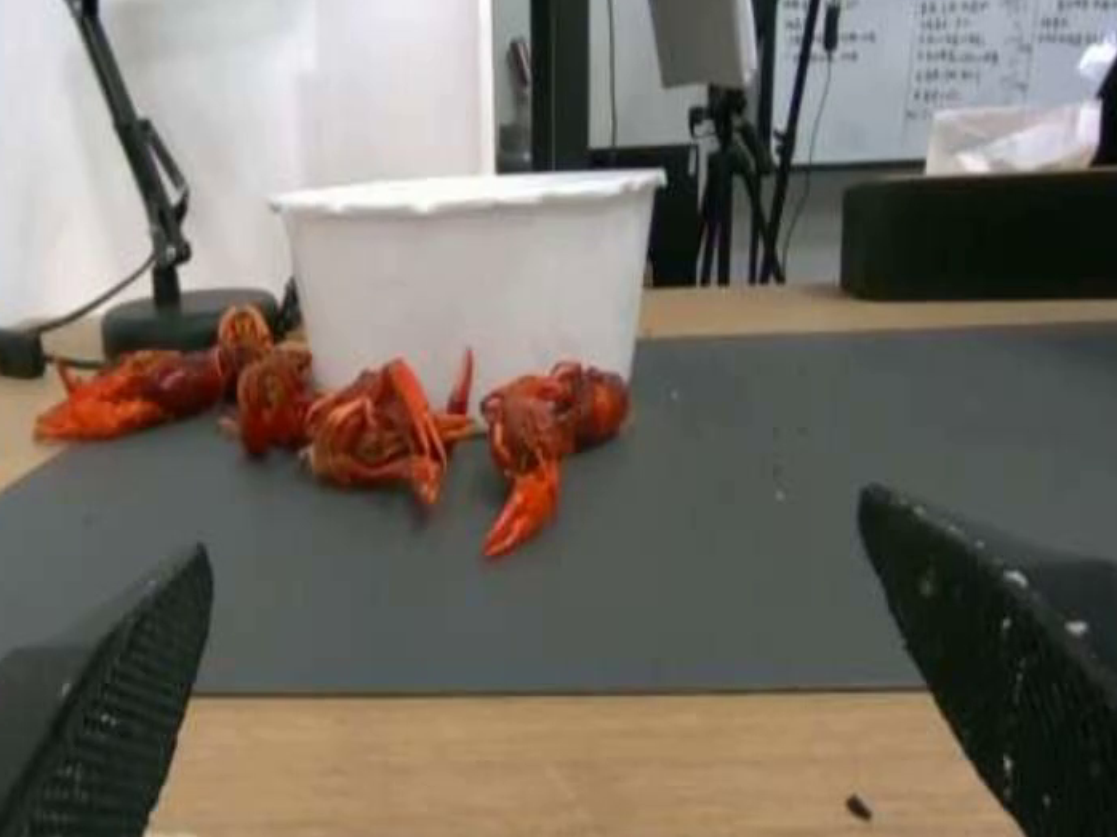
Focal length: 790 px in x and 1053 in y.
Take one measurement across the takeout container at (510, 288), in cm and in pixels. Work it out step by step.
True span: about 17.9 cm
Edges: (301, 299), (641, 282)
Span in pixels = sqrt((641 - 301)^2 + (299 - 282)^2) = 340 px
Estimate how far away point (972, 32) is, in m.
2.37
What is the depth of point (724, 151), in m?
2.00
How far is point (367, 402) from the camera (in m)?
0.33
